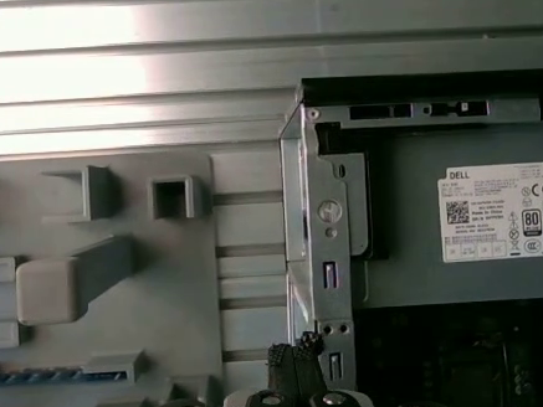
distance from the spot at 531,152 to the grey tray at 165,298	264mm
the grey tray at 165,298 z distance from camera	371mm
the spot at 474,223 camera depth	224mm
distance the spot at 474,223 to the spot at 464,227	5mm
depth of the spot at 374,1	376mm
camera range to the spot at 146,22	370mm
the spot at 3,299 z distance from camera	365mm
